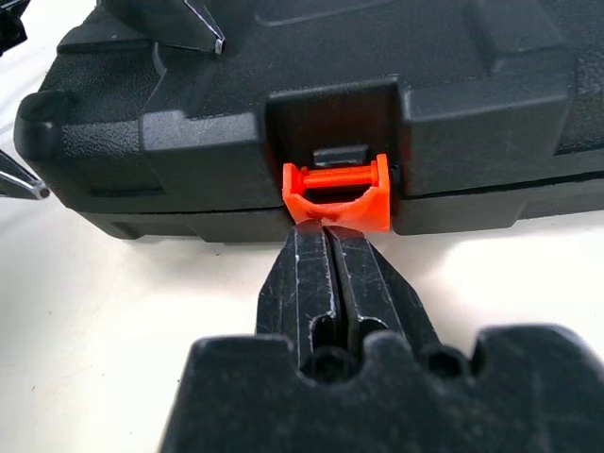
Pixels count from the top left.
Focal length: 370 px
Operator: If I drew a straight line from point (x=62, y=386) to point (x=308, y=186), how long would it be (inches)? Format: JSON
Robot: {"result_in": 4.3}
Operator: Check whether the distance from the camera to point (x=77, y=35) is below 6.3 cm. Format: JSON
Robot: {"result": false}
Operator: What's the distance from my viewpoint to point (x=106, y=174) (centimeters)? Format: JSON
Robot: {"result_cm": 11.2}
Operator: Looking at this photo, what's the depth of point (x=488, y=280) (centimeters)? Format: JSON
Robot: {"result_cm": 11.3}
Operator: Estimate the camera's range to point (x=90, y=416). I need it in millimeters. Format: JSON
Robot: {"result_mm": 118}
